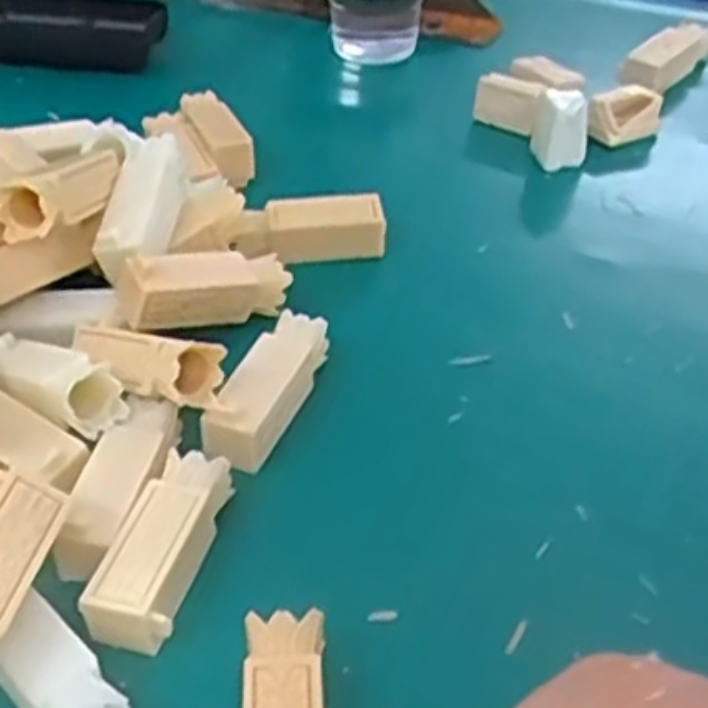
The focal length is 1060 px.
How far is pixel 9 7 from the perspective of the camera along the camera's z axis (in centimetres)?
59.9

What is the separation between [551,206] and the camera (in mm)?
471

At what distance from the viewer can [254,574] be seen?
0.315 m

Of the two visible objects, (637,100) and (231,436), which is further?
(637,100)

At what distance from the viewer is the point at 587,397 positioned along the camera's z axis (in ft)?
1.245

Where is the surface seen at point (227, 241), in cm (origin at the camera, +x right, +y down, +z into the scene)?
(-5.0, -4.5, 41.9)

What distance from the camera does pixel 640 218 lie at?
0.461m

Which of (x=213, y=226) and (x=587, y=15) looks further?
(x=587, y=15)

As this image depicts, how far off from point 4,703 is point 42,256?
170 millimetres

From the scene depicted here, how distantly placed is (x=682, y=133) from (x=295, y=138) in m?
0.196

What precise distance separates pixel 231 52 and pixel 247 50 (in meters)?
0.021

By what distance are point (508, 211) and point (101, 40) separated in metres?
0.257

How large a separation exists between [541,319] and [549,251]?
48 millimetres

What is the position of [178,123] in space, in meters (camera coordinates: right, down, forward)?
(-0.082, -0.107, 0.489)

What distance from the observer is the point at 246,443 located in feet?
1.111

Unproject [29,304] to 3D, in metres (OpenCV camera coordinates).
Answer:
(-0.118, -0.018, 0.381)

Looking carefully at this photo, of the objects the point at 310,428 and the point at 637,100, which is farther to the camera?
the point at 637,100

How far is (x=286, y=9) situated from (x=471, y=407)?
13.89 inches

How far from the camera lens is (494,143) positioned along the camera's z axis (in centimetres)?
51.8

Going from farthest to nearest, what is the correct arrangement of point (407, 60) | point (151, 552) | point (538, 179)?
point (407, 60) > point (538, 179) > point (151, 552)

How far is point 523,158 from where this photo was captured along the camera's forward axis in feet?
1.636

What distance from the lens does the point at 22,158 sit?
43.4cm

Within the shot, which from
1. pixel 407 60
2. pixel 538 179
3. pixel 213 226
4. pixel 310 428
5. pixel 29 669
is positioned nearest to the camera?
pixel 29 669
